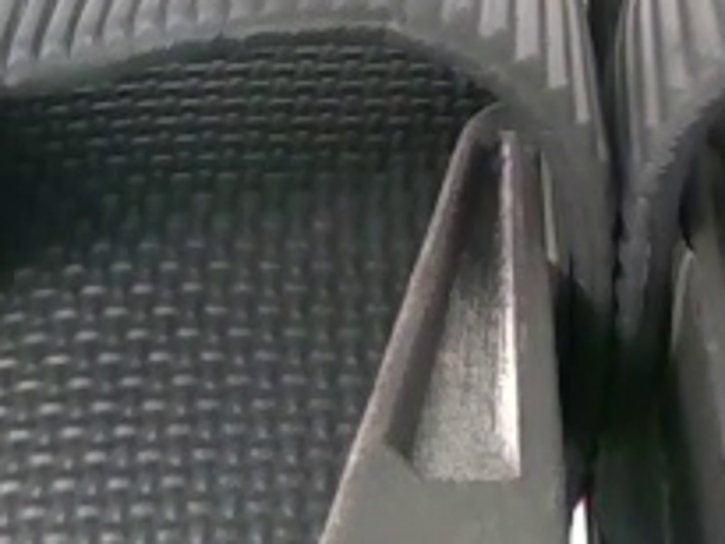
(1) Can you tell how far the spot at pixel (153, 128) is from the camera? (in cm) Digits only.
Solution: 11.6
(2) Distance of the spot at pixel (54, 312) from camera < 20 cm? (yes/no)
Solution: yes
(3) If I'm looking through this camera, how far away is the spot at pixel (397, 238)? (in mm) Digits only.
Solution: 107
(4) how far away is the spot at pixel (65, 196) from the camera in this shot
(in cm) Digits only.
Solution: 11.4
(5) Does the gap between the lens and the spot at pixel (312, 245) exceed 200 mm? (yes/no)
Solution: no
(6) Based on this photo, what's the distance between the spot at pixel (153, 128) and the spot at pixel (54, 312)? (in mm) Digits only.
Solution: 20
